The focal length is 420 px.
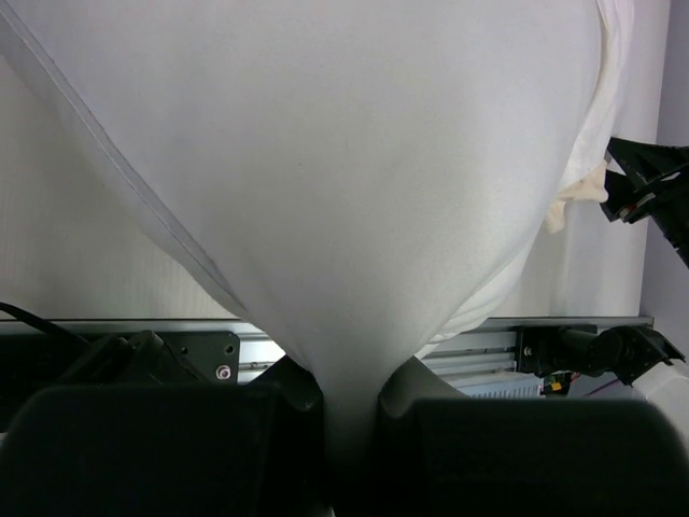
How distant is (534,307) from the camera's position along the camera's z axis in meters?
0.630

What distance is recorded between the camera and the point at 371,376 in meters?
0.089

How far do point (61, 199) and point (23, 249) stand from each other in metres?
0.046

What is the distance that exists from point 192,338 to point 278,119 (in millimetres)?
311

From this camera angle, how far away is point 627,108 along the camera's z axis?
0.733 metres

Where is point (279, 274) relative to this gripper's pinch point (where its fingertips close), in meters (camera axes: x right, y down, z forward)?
(-0.018, -0.015, -0.046)

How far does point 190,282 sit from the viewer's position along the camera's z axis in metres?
0.377

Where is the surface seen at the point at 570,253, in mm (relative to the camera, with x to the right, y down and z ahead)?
(352, -9, 668)

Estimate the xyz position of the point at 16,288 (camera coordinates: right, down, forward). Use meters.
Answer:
(-0.252, 0.022, 0.314)

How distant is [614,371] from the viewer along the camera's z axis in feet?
1.804

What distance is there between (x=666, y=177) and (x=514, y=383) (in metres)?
0.554

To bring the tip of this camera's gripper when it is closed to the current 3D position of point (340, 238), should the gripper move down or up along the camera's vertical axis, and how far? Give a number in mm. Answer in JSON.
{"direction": "up", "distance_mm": 24}

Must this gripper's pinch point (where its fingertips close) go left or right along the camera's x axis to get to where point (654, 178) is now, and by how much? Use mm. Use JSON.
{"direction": "right", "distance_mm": 358}

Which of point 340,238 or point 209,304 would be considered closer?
point 340,238

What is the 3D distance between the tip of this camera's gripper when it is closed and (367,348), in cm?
5.7

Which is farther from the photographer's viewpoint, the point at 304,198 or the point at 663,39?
the point at 663,39

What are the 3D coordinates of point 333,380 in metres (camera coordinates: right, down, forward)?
(-0.004, 0.025, 0.088)

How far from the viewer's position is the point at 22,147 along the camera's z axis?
1.018 feet

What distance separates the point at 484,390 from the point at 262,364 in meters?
0.058

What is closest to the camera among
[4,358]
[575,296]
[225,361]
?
[225,361]

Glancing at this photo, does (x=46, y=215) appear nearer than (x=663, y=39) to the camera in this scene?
Yes

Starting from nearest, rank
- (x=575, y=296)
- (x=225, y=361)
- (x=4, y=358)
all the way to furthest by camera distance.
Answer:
(x=225, y=361), (x=4, y=358), (x=575, y=296)

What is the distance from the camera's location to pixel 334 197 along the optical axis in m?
0.107

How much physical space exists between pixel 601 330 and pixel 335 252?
0.772 metres

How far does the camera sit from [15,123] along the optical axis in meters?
0.308

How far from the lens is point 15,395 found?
3.7 cm

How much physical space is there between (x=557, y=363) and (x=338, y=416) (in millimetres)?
643
